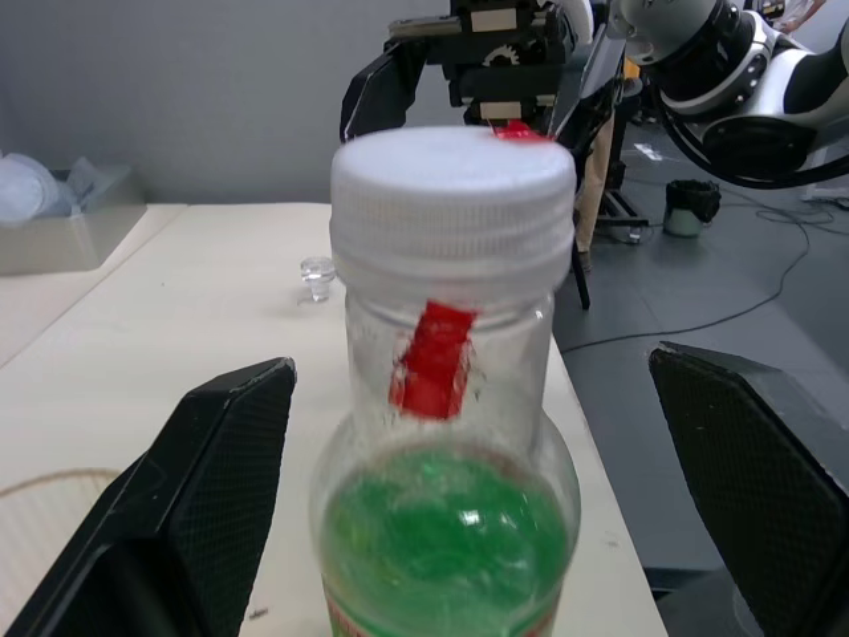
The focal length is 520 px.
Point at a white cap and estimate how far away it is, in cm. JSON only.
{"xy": [453, 212], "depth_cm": 6.1}
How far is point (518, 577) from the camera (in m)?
0.100
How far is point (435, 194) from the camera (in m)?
0.061
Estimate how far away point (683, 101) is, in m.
0.307
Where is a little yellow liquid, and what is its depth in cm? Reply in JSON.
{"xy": [487, 560], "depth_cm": 9.8}
